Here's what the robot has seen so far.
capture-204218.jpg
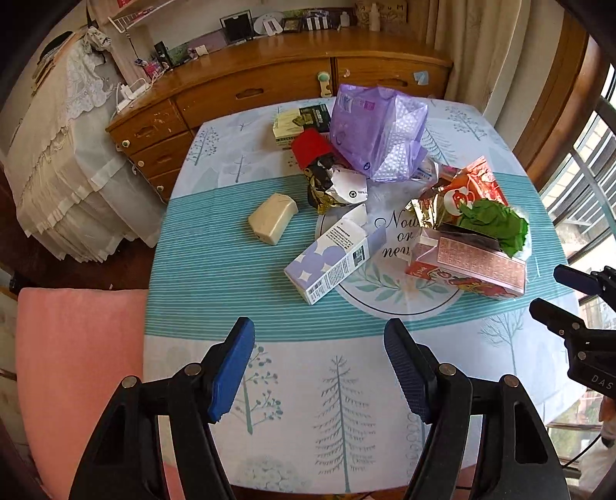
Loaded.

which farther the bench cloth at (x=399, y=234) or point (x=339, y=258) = the bench cloth at (x=399, y=234)
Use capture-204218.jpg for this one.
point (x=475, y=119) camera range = 393 mm
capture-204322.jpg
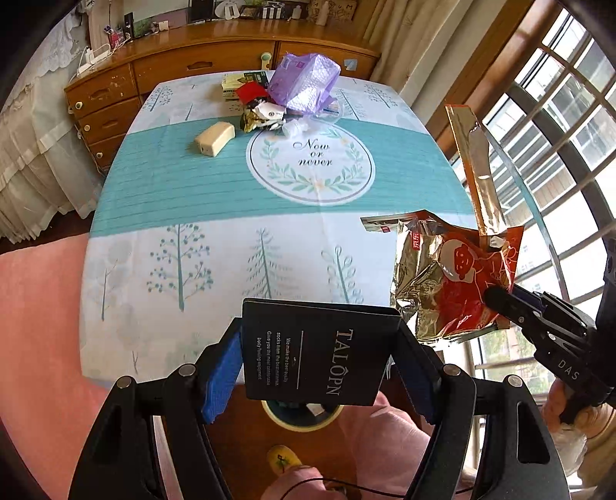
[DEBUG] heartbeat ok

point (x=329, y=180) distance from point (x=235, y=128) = 194 mm
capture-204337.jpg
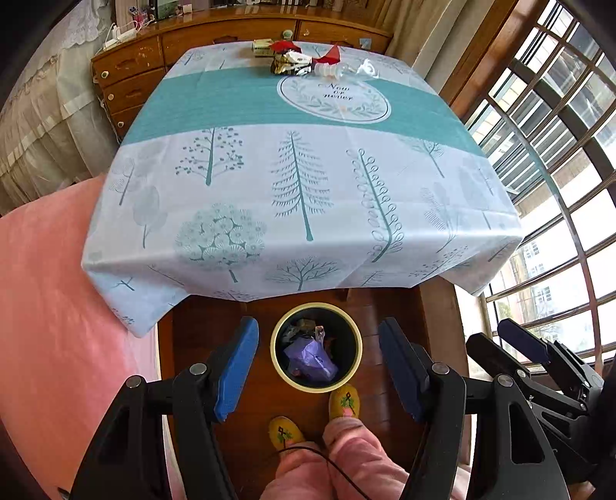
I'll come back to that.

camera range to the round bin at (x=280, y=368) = 571 mm
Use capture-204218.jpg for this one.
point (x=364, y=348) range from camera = 245 mm
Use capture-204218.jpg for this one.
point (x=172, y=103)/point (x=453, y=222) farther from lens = point (x=172, y=103)
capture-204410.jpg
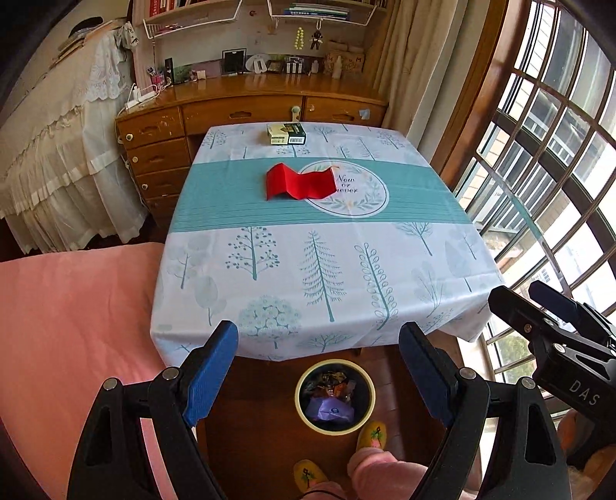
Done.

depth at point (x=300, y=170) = 529 mm
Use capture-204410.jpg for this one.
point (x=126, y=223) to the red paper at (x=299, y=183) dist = 1182 mm
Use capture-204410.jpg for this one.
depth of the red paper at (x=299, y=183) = 484 mm
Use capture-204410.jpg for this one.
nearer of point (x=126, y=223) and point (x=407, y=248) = point (x=407, y=248)
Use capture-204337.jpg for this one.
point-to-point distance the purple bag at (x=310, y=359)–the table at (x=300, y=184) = 510 mm
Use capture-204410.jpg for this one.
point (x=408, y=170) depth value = 597 mm
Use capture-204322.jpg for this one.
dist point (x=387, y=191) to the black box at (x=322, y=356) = 312 mm
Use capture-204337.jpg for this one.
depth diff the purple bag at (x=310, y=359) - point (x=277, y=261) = 378 mm
